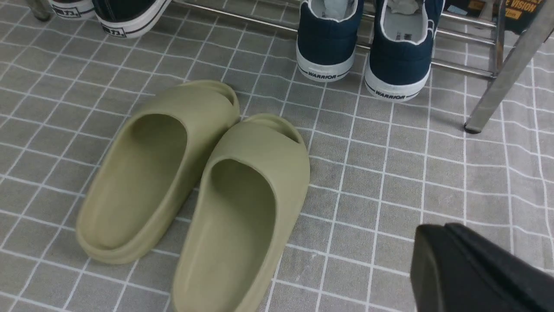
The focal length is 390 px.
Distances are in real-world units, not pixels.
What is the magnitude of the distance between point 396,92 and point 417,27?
7.2 centimetres

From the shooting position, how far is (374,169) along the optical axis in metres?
0.485

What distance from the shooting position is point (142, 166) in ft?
1.546

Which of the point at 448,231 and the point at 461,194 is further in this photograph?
the point at 461,194

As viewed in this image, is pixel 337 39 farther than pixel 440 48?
No

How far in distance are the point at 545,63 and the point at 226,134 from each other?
49.7 centimetres

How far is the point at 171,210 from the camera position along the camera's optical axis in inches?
16.90

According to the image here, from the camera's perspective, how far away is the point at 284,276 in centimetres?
41.0

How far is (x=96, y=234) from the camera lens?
1.359 ft

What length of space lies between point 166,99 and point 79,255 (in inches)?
7.55

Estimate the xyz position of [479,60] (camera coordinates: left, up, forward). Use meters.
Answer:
(-0.302, 0.147, 0.588)

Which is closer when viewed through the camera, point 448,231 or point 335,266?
point 448,231

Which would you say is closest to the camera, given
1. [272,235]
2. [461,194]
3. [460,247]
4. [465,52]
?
[460,247]

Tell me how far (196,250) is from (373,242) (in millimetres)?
191

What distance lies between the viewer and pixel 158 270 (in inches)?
16.26

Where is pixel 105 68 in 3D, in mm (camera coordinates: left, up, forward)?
(246, 130, 566)

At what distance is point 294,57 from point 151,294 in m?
0.375

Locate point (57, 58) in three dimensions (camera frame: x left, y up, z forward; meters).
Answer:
(0.320, 0.146, 0.575)

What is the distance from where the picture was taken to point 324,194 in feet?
1.523

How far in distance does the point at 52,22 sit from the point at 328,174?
496mm

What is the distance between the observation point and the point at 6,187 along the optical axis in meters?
0.462

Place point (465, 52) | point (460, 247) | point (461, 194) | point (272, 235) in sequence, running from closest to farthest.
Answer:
1. point (460, 247)
2. point (272, 235)
3. point (461, 194)
4. point (465, 52)

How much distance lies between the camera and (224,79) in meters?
0.558
